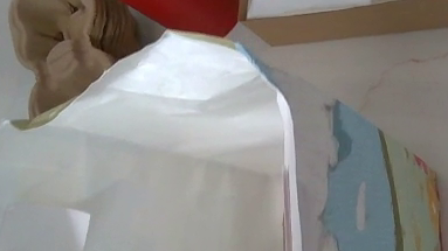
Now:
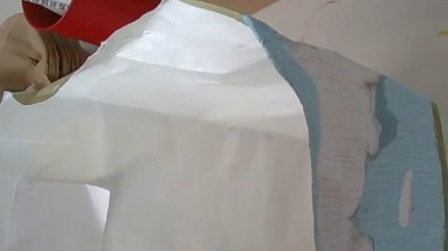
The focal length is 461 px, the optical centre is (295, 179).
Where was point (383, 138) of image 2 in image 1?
moved
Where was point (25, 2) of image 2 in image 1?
out of view
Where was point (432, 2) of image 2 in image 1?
out of view
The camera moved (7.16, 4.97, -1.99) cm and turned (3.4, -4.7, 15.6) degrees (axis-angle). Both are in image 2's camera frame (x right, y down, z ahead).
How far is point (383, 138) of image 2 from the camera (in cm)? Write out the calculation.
Same point in image 1: it moved, so can't triangulate
Estimated depth ~ 15.6 cm
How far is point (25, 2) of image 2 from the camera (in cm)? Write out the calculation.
Same point in image 1: out of view, so can't triangulate
Estimated depth ~ 44.3 cm
